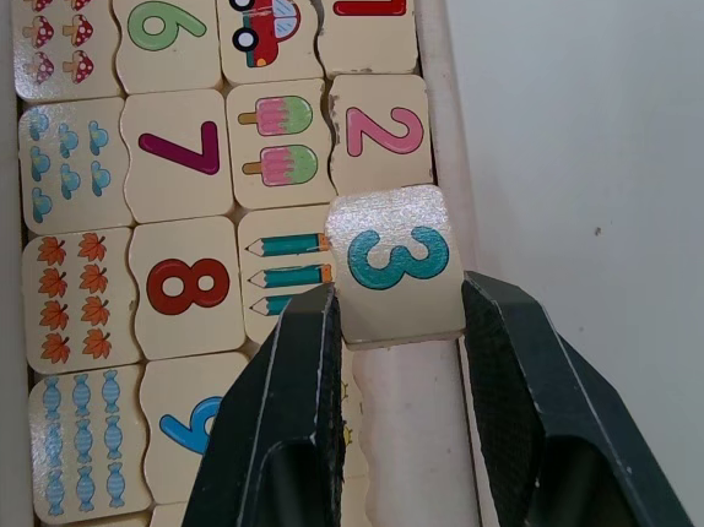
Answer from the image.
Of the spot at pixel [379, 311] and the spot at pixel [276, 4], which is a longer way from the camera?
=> spot at pixel [276, 4]
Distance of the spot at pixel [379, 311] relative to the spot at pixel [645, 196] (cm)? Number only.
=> 9.4
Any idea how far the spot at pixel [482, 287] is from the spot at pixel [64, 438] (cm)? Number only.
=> 11.0
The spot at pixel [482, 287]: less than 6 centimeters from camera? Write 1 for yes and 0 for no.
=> 0
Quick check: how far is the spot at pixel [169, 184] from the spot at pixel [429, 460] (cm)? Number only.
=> 10.1
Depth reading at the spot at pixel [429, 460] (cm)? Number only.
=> 12.6
